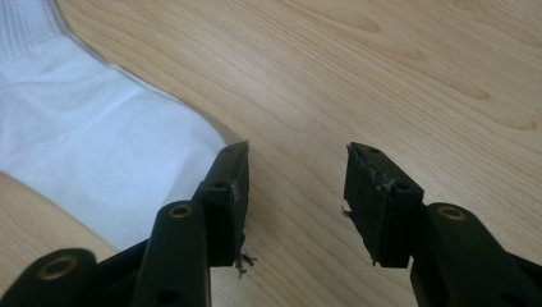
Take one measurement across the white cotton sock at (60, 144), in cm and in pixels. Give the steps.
True size ≈ 8.7 cm
Edge pixels: (29, 185), (119, 69)
Apparent size = √((119 - 29)² + (185 - 69)²) = 147 px
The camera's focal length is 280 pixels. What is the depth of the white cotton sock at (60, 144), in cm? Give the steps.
Depth = focal length · true size / apparent size = 280 · 8.7 / 147 = 16.6 cm
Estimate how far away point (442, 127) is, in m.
0.176
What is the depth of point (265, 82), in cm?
18.0
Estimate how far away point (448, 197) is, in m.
0.165
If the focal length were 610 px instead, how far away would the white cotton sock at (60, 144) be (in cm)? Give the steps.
Depth = focal length · true size / apparent size = 610 · 8.7 / 147 = 36.1 cm
